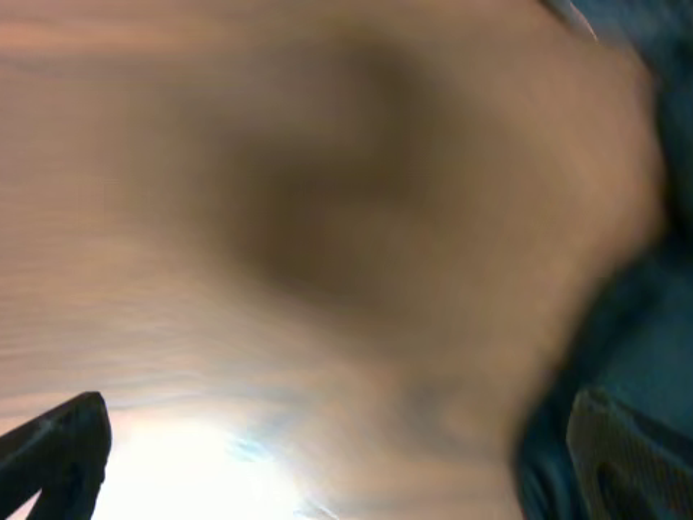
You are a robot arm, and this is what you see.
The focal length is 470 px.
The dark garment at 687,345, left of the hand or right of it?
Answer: right
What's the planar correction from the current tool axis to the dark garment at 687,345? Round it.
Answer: right 17cm, down 6cm
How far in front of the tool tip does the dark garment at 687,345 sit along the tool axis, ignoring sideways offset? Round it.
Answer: around 12cm
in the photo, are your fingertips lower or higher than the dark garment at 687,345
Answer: lower
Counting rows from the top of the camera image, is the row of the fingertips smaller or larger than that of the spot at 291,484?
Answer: smaller
